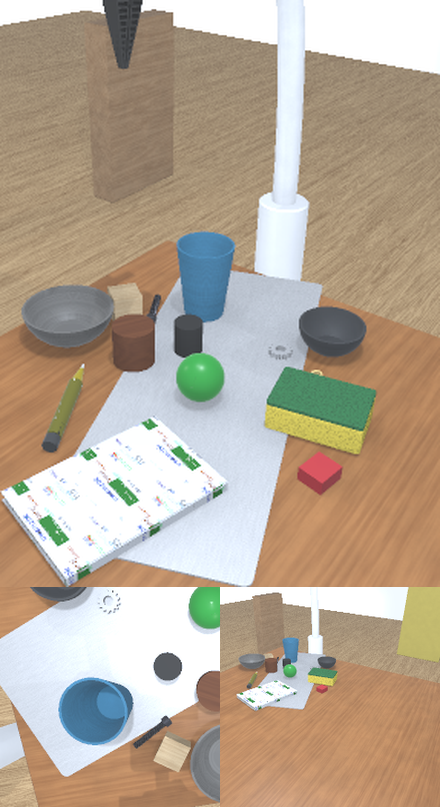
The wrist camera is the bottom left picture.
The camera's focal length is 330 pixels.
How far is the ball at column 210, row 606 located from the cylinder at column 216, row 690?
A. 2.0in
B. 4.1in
B
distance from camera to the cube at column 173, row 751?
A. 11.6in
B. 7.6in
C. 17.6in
C
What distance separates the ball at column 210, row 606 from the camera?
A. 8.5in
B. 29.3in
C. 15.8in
C
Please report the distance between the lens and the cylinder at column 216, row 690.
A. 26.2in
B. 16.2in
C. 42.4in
B
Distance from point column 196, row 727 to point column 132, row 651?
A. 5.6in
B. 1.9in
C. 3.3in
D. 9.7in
A
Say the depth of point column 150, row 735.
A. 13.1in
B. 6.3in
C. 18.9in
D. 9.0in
C
